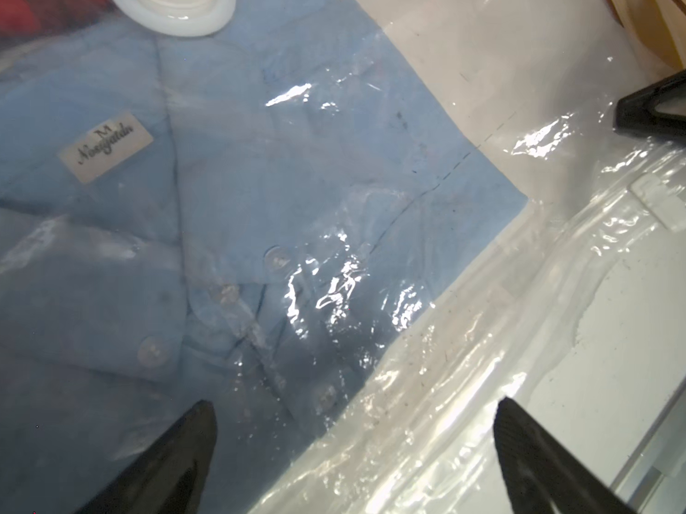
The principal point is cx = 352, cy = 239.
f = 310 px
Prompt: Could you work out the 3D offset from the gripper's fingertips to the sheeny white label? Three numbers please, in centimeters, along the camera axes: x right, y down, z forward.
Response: (-9.5, -8.8, 3.0)

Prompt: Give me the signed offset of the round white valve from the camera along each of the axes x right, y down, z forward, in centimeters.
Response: (-7.2, -9.2, 12.8)

